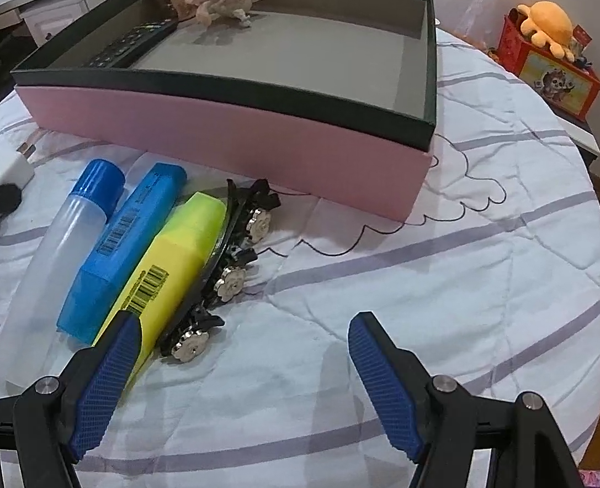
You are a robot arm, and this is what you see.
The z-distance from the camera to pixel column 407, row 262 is 15 cm.
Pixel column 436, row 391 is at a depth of 7 cm.
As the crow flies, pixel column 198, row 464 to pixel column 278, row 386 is 4 cm.
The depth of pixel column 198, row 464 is 10 cm.
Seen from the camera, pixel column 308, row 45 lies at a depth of 25 cm.
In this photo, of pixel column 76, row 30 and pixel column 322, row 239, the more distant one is pixel column 76, row 30.
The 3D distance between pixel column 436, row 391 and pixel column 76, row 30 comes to 33 cm.
